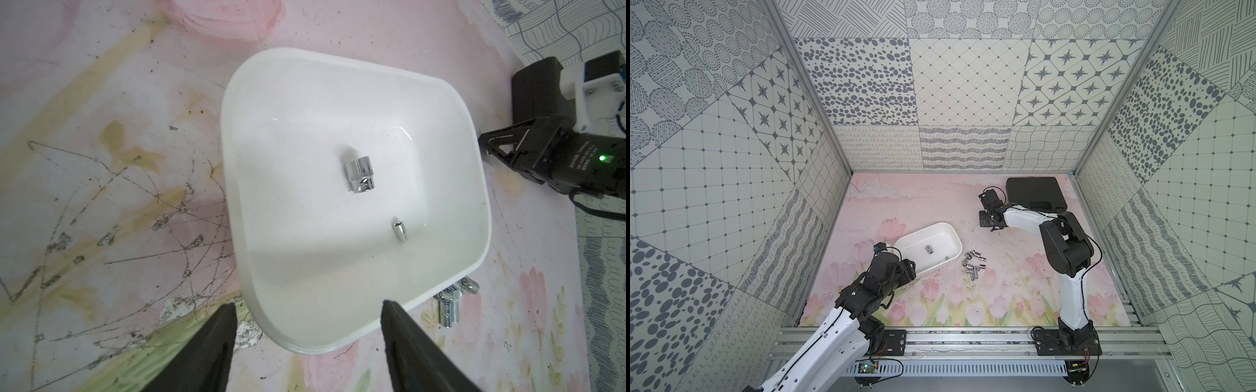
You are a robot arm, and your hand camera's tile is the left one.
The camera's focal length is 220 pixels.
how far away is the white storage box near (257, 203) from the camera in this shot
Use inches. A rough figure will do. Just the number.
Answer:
7
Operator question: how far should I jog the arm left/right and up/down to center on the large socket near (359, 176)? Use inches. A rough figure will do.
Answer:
2 to the right / 0 up
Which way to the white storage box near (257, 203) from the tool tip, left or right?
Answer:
left
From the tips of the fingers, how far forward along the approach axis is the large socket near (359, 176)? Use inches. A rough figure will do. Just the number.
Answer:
5
